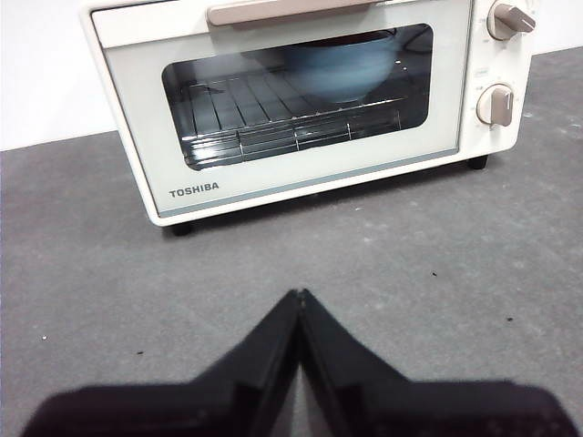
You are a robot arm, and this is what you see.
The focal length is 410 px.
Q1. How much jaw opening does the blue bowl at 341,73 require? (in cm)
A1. 4.6 centimetres

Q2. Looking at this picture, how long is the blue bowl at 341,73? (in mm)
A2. 90 millimetres

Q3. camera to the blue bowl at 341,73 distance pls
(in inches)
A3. 13.6 inches

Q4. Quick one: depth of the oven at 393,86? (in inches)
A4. 14.3 inches

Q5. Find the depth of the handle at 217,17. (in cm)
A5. 29.0 centimetres

